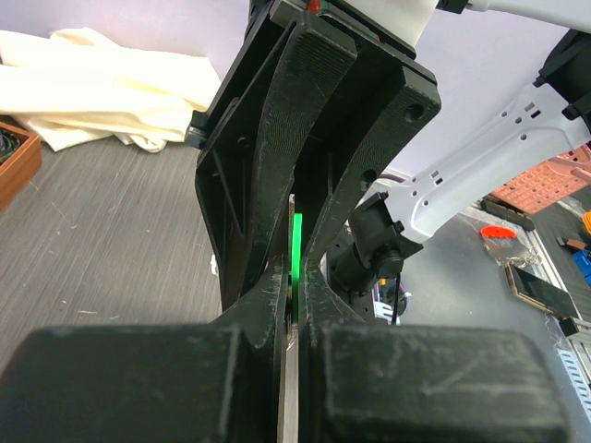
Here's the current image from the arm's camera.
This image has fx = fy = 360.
depth of the cream cloth at pixel <102, 92>
Report lengths in centimeters. Number only.
=> 48
depth of the spot at <80, 230>
Report lengths in centimeters. Number only.
=> 42
depth of the spot at <573, 140>
Report lengths in centimeters. Number only.
=> 32
depth of the spot at <548, 285>
Report lengths in centimeters. Number only.
=> 73
depth of the spot at <329, 203>
Report lengths in centimeters. Number only.
=> 15
depth of the spot at <445, 23>
Report lengths in centimeters. Number only.
=> 57
Determine the distance from the cream cloth at pixel <102, 92> to the spot at <329, 203>. Report lengths in centimeters. Number only.
=> 46
Tell me the distance between the camera and the spot at <345, 18>. Report lengths in centimeters. Number only.
=> 13
